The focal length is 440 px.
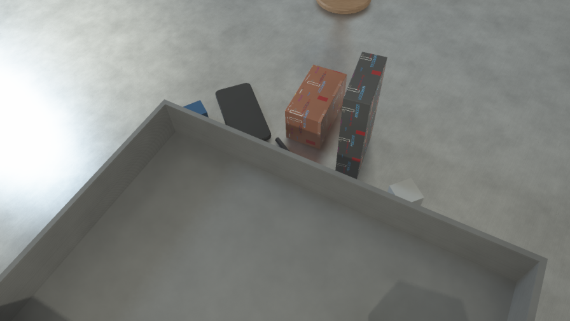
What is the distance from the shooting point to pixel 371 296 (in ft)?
1.950

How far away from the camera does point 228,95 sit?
2.671ft

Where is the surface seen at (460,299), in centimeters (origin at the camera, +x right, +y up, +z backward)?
(23.6, -18.7, -58.8)

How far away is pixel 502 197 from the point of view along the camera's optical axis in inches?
26.75

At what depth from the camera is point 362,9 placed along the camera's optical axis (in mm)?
958

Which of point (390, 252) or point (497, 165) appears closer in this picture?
point (390, 252)

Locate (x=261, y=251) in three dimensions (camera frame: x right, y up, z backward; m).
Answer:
(-0.035, -0.133, -0.638)

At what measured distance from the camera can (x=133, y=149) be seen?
688mm

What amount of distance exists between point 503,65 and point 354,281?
540mm

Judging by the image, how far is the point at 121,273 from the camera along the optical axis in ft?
2.051

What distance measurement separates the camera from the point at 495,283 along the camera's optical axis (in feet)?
1.965

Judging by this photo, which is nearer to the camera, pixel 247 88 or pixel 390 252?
pixel 390 252

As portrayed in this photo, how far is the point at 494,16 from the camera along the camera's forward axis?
3.070ft

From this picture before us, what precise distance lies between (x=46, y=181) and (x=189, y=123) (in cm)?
25.6

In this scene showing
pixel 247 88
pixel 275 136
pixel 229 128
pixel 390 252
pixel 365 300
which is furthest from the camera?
pixel 247 88

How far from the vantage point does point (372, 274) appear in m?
0.612

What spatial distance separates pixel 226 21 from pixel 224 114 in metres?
0.279

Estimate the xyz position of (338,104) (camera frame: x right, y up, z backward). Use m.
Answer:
(0.095, 0.099, -0.768)

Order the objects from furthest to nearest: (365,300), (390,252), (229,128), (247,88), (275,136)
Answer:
(247,88) > (275,136) > (229,128) > (390,252) > (365,300)

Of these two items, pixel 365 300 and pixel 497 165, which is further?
pixel 497 165

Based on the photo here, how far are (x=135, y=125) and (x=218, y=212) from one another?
0.247 meters

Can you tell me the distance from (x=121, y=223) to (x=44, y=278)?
0.126 metres

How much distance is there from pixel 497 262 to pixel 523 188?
0.163 m
